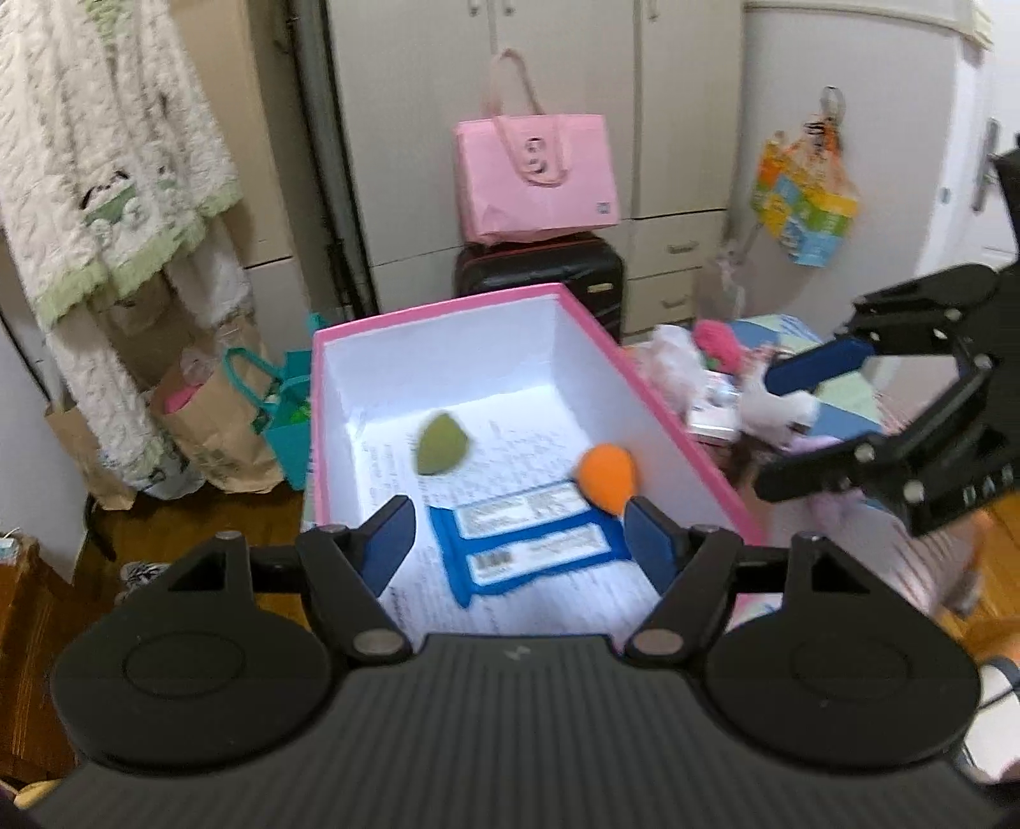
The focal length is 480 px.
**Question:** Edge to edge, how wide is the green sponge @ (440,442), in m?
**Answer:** Probably around 0.050 m.

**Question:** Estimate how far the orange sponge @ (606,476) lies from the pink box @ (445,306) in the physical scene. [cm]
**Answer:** Roughly 17.7 cm.

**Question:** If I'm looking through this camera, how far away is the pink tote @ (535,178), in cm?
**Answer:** Around 88.8 cm.

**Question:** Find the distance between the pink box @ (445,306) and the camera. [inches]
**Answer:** Close to 14.4 in.

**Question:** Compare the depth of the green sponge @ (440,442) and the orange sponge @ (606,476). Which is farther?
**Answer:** The green sponge sits farther back.

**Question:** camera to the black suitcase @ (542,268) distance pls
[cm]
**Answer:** Approximately 92.6 cm.

